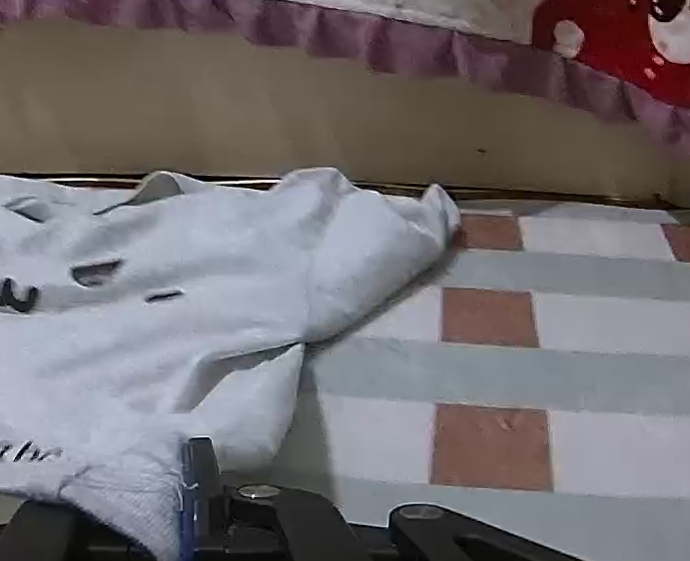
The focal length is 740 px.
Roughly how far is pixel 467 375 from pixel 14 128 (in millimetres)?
592

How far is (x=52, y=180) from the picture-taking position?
76.7cm

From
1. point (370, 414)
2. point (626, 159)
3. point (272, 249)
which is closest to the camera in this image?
point (370, 414)

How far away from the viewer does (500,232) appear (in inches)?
25.14

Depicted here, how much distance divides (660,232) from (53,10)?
23.35 inches

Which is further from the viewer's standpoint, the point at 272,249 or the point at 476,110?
the point at 476,110

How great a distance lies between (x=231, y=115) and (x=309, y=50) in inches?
4.73

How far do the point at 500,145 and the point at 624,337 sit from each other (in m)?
0.256

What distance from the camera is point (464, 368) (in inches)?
18.95

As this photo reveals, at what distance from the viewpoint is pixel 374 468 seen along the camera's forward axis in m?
0.408

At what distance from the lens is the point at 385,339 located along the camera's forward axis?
51.1 cm

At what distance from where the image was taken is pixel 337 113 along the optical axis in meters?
0.706

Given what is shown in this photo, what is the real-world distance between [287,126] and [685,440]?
0.476 meters

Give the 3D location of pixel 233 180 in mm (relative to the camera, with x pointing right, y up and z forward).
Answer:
(-114, 104, 758)

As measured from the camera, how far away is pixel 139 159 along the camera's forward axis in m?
0.769

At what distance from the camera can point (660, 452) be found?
406 millimetres

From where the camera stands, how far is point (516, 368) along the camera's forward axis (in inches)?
18.84

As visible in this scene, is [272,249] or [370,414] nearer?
[370,414]

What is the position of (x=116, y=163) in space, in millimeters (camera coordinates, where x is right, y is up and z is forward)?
(-246, 129, 775)

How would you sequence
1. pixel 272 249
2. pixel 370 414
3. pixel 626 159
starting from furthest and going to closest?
pixel 626 159 → pixel 272 249 → pixel 370 414

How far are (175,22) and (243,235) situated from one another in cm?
24.9

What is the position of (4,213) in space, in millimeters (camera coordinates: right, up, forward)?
(-310, 63, 632)
